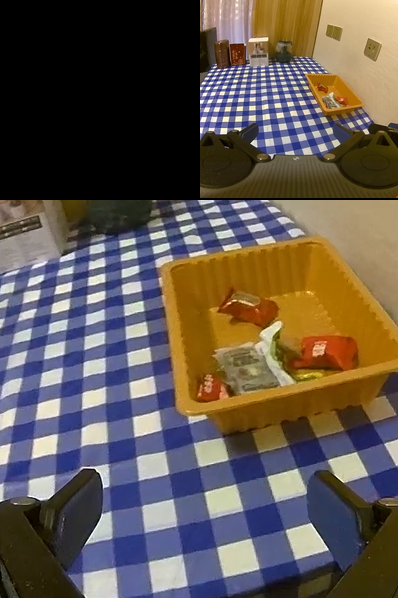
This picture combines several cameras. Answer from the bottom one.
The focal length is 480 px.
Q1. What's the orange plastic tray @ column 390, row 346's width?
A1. Roughly 216 millimetres.

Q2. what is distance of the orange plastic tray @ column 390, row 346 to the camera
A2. Roughly 426 millimetres.

